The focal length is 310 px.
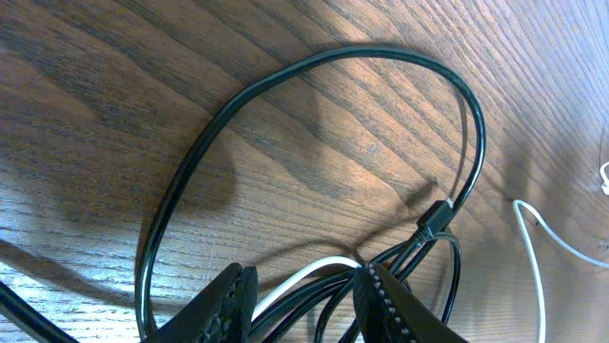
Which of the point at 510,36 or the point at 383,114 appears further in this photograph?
the point at 510,36

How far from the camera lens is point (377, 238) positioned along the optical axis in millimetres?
164

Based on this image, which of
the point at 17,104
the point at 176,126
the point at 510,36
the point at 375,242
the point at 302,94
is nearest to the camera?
the point at 17,104

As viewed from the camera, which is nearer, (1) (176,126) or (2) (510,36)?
(1) (176,126)

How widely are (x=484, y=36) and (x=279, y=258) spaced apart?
0.165 metres

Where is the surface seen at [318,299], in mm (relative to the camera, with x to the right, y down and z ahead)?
(5, 61, 148)

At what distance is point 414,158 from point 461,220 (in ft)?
0.238

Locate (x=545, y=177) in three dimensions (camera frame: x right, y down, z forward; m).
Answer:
(0.206, 0.005, 0.263)

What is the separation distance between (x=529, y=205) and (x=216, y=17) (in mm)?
276

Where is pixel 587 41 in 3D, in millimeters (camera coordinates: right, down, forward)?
(224, -104, 244)

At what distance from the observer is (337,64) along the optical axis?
0.126 m

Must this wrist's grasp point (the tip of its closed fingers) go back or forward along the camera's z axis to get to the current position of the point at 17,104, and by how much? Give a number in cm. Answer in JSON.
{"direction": "back", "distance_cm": 1.8}

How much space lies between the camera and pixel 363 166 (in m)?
0.147

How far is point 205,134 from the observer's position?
0.339 ft

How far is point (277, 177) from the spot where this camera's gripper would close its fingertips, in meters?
0.043

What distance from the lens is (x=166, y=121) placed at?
0.318 feet

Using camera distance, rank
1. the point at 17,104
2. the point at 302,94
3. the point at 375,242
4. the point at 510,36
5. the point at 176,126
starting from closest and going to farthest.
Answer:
the point at 17,104 < the point at 176,126 < the point at 302,94 < the point at 375,242 < the point at 510,36

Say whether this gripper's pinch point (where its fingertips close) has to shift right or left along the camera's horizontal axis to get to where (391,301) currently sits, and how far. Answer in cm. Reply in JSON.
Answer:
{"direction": "right", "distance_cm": 2.0}

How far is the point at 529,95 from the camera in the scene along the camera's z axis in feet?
0.707

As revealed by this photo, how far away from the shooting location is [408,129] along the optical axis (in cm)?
15.7

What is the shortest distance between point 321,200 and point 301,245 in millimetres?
22

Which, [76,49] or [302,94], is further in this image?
[302,94]

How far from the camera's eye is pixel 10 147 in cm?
7.9

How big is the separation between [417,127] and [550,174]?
0.627 feet

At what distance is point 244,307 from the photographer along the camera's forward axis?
0.093 m

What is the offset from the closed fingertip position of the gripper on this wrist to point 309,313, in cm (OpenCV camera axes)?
(0.2, 3.6, 5.6)

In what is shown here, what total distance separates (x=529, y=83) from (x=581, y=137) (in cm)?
13.1
